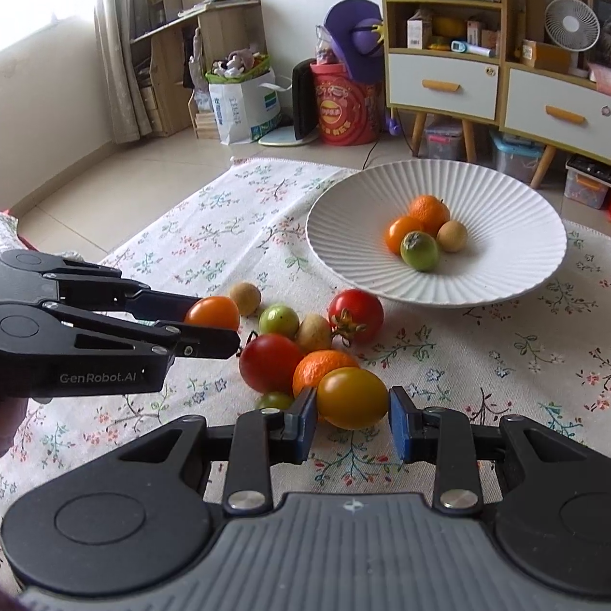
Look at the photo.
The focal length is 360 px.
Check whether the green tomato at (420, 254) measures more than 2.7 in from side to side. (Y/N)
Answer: N
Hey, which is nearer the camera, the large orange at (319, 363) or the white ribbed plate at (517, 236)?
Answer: The large orange is closest.
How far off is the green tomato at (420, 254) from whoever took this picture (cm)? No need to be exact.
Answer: Maybe 26 cm.
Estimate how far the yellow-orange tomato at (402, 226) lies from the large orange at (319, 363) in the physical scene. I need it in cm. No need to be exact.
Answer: Close to 15 cm.
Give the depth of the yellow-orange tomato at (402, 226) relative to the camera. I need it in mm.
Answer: About 282 mm.
